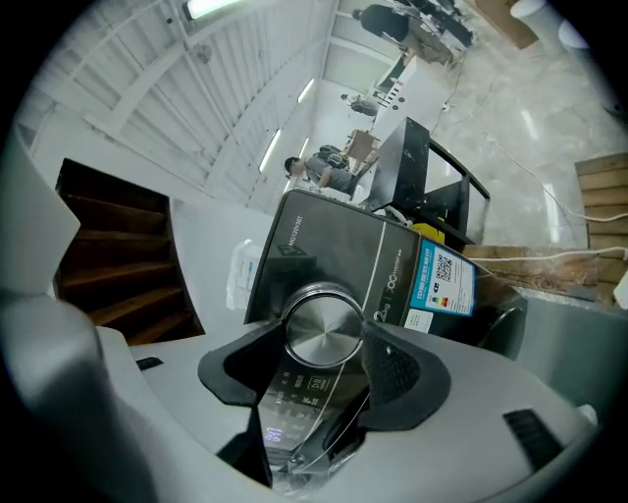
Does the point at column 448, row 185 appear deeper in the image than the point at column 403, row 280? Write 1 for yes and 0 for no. 1
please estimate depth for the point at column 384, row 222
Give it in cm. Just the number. 12.4
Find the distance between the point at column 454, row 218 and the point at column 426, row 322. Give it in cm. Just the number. 96.8
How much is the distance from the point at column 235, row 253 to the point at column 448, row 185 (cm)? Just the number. 120.2
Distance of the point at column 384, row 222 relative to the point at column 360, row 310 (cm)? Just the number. 7.8
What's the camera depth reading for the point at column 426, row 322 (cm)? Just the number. 11.9
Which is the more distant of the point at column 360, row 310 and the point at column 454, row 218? point at column 454, row 218
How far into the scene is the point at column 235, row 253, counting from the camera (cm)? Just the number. 27.3
